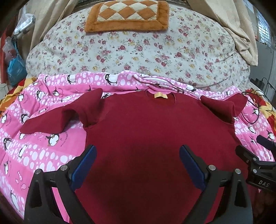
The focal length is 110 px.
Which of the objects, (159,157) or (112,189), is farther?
(159,157)

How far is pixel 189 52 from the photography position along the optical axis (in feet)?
1.301

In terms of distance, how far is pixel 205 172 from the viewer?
0.206ft

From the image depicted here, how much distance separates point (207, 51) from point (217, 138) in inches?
18.84

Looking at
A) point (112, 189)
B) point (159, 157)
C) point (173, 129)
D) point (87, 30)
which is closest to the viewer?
point (112, 189)

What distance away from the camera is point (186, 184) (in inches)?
4.96

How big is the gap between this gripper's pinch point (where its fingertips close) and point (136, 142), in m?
0.064

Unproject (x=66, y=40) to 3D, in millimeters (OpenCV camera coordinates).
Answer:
(-382, -400, 357)

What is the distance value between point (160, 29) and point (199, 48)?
0.703 feet

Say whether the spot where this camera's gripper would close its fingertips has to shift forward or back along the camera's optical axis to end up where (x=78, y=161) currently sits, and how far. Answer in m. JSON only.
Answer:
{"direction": "back", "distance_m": 0.051}

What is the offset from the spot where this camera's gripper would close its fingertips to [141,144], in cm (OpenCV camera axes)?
(0.7, 1.8, 5.7)

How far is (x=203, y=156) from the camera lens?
16.2 centimetres

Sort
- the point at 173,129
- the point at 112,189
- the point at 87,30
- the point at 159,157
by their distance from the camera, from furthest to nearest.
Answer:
the point at 87,30 → the point at 173,129 → the point at 159,157 → the point at 112,189

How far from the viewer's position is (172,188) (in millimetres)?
122

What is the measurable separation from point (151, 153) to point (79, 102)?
17.3 cm

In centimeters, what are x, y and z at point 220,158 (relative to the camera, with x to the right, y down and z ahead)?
(16.5, 8.6, 15.2)

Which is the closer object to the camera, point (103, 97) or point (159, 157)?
point (159, 157)

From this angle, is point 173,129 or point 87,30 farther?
point 87,30

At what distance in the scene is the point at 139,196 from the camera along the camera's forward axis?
115 millimetres

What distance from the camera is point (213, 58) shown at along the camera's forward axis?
1.334 feet

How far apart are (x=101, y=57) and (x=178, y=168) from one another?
47.7cm

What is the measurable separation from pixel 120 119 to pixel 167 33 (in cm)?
44.8

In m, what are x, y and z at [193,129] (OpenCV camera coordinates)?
(0.129, 0.031, 0.224)

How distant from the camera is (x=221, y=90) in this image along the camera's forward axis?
1.333ft

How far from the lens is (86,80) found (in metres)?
0.376

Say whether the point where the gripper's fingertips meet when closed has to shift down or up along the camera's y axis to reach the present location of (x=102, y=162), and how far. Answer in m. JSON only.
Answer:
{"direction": "down", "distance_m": 0.041}

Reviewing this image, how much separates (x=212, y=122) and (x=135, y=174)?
24.2 cm
